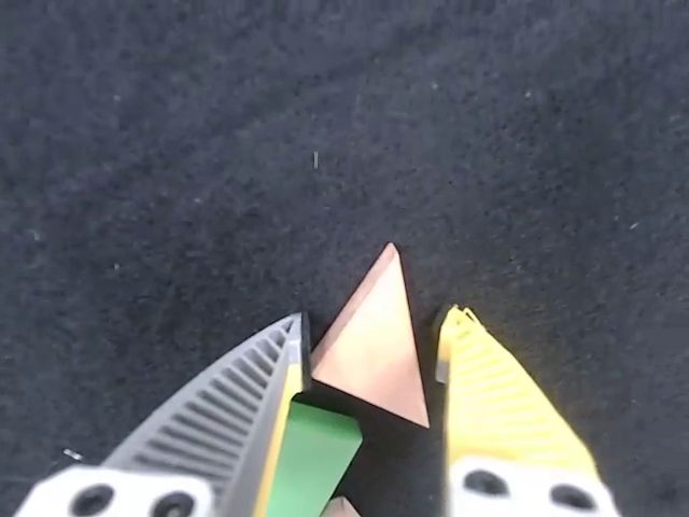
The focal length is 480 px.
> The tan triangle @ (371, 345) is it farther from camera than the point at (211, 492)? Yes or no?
Yes.
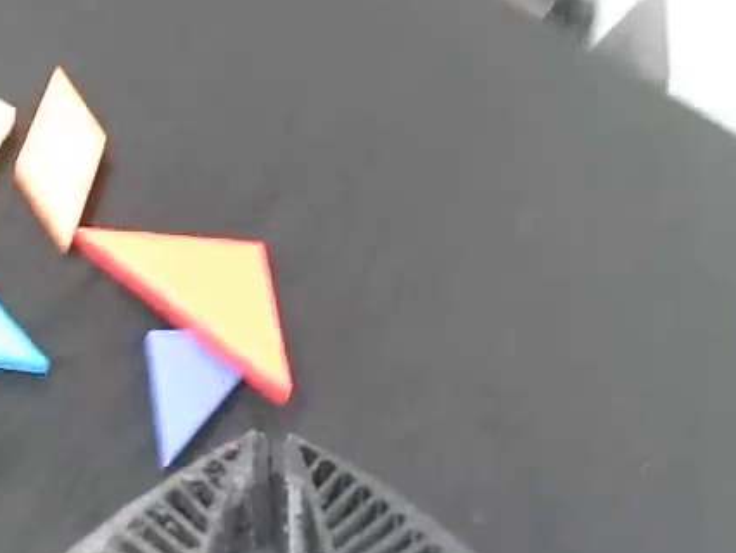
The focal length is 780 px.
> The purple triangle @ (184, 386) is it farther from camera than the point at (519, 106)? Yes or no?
No.
